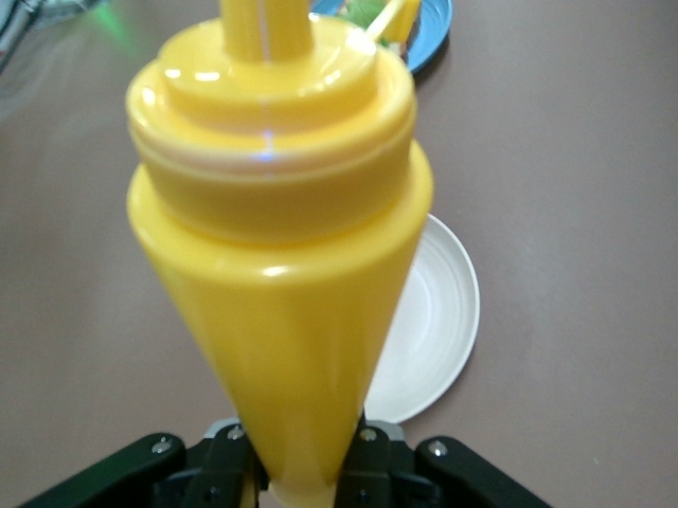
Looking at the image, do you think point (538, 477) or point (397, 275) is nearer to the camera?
point (397, 275)

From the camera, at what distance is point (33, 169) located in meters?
0.611

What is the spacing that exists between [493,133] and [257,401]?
1.261 ft

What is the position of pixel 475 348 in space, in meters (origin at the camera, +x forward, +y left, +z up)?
(0.322, -0.105, -0.073)

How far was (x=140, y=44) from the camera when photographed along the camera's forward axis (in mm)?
662

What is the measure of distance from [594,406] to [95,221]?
0.565 metres

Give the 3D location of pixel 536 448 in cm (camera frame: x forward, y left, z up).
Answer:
(28.2, -13.6, -13.4)

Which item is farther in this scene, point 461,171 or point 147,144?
point 461,171

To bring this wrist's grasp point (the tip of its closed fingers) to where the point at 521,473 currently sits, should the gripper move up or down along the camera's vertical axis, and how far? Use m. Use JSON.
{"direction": "down", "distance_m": 0.090}

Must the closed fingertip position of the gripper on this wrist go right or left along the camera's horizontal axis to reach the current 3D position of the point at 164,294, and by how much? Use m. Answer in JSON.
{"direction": "left", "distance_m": 0.180}

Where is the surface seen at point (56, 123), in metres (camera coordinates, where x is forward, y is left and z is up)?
(0.641, 0.450, 0.209)

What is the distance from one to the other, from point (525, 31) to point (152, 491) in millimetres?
508

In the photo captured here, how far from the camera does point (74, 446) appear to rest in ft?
1.306

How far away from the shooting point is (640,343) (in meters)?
0.288

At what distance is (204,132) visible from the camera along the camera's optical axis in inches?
1.97

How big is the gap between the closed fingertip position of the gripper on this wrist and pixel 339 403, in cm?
8.5

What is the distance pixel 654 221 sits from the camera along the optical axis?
317 mm

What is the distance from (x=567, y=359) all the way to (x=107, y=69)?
75.9 centimetres

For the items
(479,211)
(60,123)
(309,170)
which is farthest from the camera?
(60,123)

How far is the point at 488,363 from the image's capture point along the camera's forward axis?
314 mm

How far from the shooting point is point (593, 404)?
0.926 feet

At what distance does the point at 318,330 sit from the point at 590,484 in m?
0.297

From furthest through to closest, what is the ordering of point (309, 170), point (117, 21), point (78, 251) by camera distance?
1. point (117, 21)
2. point (78, 251)
3. point (309, 170)

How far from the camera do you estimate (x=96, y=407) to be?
1.337ft

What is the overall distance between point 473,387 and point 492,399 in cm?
1.5

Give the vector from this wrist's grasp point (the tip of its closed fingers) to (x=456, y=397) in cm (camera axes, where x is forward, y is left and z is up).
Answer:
(14.8, -9.8, -4.9)

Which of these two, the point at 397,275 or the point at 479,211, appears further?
the point at 479,211
